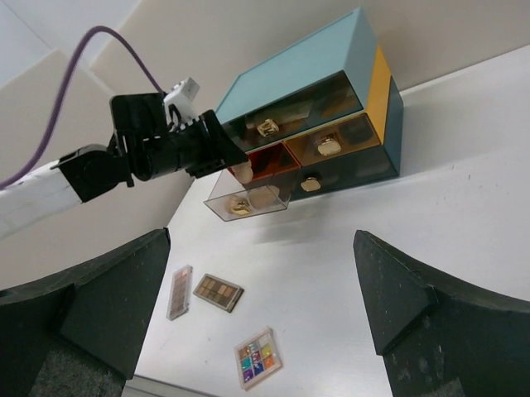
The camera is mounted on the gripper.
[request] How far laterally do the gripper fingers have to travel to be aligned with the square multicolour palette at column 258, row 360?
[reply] 15 millimeters left
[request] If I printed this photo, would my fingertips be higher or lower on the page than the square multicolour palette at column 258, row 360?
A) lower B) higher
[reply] B
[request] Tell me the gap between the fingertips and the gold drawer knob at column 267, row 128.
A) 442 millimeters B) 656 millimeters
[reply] A
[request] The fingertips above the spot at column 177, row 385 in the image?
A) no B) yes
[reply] B
